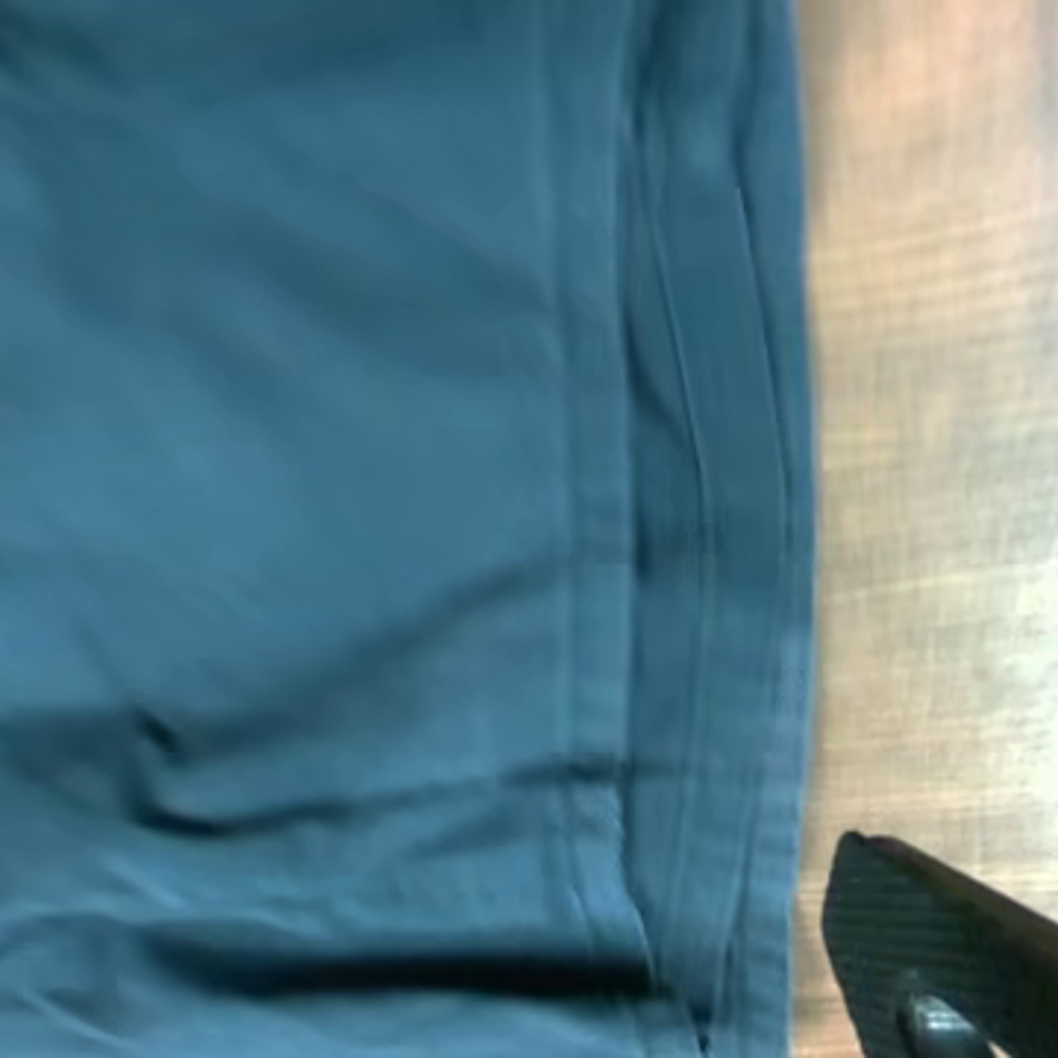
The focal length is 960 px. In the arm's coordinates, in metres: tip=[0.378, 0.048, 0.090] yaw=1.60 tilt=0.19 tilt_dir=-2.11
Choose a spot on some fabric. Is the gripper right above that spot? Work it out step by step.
Fabric: at (136, 407)
Where the gripper would land: (474, 539)
Offset right in the image ~ -0.069 m
Offset up in the image ~ 0.024 m
Image right, in the arm's axes = (cos(yaw), sin(yaw)) = (cos(1.60), sin(1.60)) = (-0.029, 1.000)
Image up, in the arm's axes = (-sin(yaw), cos(yaw)) = (-1.000, -0.029)
Move = offset right * image right + offset up * image up = -0.069 * (-0.029, 1.000) + 0.024 * (-1.000, -0.029) = (-0.022, -0.070) m
Goal = tip + move = (0.378, 0.048) + (-0.022, -0.070) = (0.356, -0.022) m
Distance to move = sqrt((-0.022)**2 + (-0.070)**2) = 0.073 m
Lined up (within 0.02 m)? 0.073 >= 0.02, so no
